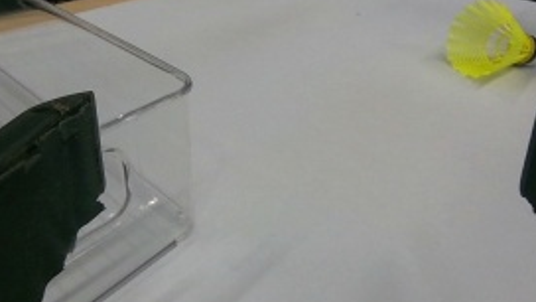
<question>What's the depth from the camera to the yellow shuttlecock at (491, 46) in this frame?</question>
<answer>It's 14.1 in away.</answer>
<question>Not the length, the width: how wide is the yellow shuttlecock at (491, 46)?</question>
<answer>It measures about 2.3 in.</answer>
